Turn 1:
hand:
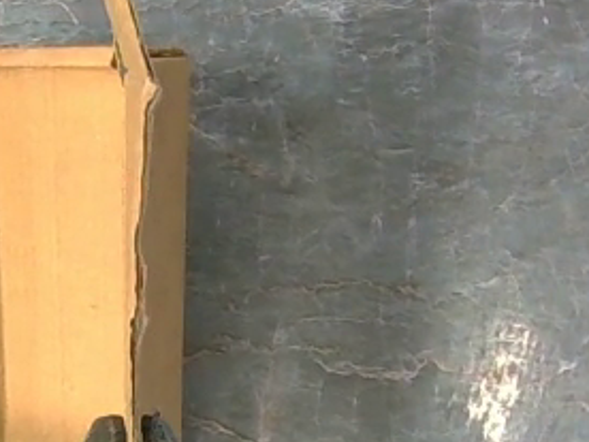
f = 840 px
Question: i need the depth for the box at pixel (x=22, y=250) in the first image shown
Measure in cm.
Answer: 29.8 centimetres

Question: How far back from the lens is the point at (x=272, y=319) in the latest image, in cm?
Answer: 32.0 centimetres

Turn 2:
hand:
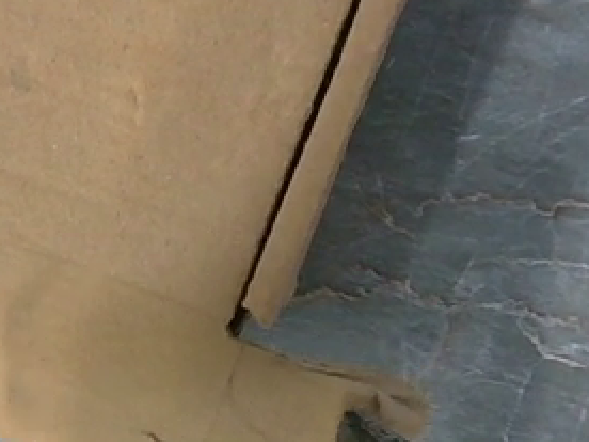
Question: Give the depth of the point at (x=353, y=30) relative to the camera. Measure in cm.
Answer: 13.3 centimetres

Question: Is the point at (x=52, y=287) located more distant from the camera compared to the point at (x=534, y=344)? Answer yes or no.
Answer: No

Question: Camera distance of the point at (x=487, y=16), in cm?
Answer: 18.2 centimetres

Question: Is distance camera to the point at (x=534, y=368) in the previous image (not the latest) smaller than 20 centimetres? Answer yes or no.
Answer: No

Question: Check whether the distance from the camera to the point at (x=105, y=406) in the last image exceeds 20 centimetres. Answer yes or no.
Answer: No

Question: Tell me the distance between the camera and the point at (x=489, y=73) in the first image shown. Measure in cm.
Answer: 31.2 centimetres

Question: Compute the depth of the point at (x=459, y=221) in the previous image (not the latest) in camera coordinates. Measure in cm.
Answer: 31.1 centimetres

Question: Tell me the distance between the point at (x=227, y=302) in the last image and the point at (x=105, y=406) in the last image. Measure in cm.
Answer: 3.3 centimetres

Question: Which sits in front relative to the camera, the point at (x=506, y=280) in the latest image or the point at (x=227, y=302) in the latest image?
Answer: The point at (x=227, y=302) in the latest image

